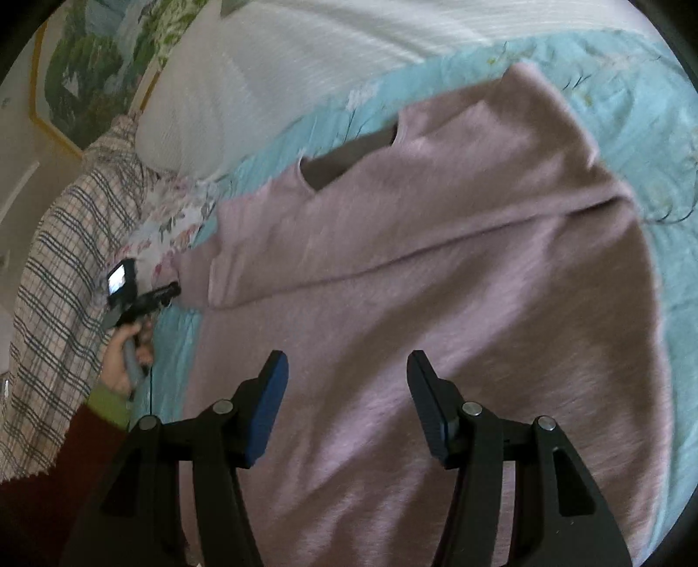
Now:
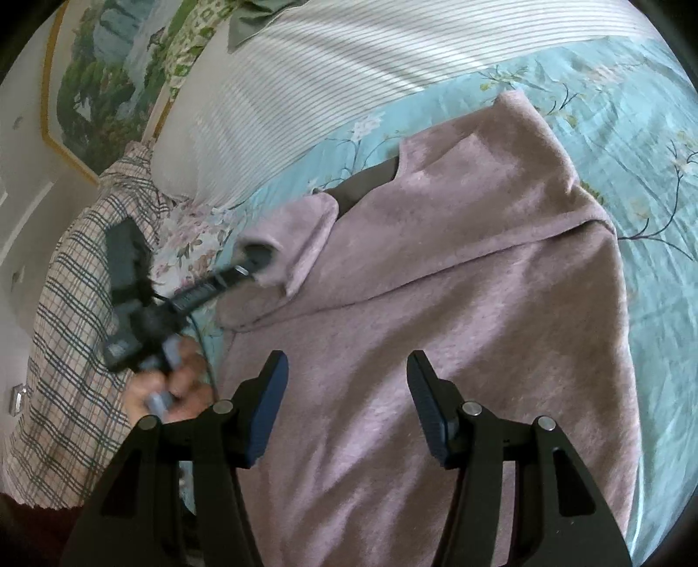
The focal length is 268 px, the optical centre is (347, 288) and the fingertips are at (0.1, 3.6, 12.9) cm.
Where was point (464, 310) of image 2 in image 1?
[476, 288]
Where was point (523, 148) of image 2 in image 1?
[537, 119]
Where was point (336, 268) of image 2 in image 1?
[323, 239]
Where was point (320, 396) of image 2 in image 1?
[304, 383]
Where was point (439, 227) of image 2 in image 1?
[443, 197]
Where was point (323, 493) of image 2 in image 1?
[308, 494]
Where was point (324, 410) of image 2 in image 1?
[308, 399]
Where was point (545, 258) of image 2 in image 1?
[568, 234]
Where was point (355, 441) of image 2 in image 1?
[345, 437]
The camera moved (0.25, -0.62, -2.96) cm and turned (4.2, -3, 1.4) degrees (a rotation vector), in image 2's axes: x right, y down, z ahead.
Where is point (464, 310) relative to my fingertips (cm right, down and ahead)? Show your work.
Match in image 1: (476, 288)
Lens distortion: small
Without the rotation = (476, 288) rotated by (-4.2, 3, -1.4) degrees = (494, 305)
Shift in x = 494 - 464 = 30 px
Pixels from centre = 494 - 347 = 147 px
Depth = (focal length · move right - pixels from centre · move ahead) / shift = (268 · 0.25 - 147 · (-2.96)) / 30 = (67 - (-435.12)) / 30 = 502.12 / 30 = 16.7 cm
Right of the camera ≈ 7.8 cm
Down from the camera ≈ 1.5 cm
Offset = (right, down, depth) - fingertips = (7.8, 1.5, 16.7) - (0.1, 3.6, 12.9) = (7.7, -2.1, 3.8) cm
Between the fingers? no
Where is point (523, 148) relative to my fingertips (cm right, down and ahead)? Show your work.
Match in image 1: (537, 119)
Lens distortion: too large to triangulate
Estimated depth ≈ 17.0 cm
Right of the camera ≈ 15.2 cm
Down from the camera ≈ -12.1 cm
Offset = (right, down, depth) - fingertips = (15.2, -12.1, 17.0) - (0.1, 3.6, 12.9) = (15.1, -15.7, 4.1) cm
Between the fingers? no
